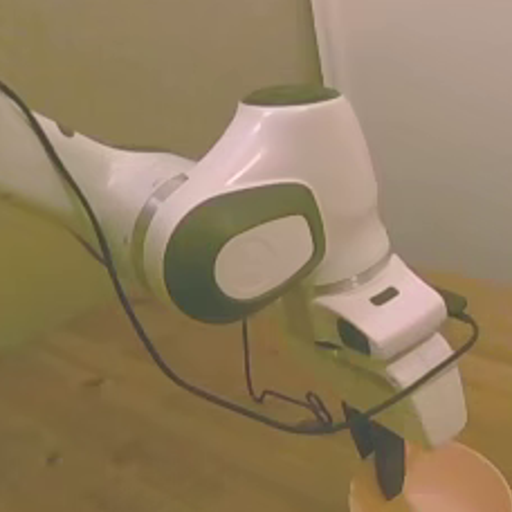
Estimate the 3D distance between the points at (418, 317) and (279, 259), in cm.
10.8
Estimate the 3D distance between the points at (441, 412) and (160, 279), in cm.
21.2
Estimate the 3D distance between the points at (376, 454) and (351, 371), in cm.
8.6
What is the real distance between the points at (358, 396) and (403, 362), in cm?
9.1
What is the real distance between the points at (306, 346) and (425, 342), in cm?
13.9
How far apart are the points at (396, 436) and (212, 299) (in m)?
0.23
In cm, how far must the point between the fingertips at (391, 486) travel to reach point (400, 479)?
1.4
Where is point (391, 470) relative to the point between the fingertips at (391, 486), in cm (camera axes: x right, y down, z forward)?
0.0, -2.0, -1.9
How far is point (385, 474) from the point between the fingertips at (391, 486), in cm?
3.0
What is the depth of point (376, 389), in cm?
63.6
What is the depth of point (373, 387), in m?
0.64
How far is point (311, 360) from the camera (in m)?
0.71
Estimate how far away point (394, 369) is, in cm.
58.8
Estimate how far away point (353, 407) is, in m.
0.69
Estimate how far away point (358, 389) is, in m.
0.66
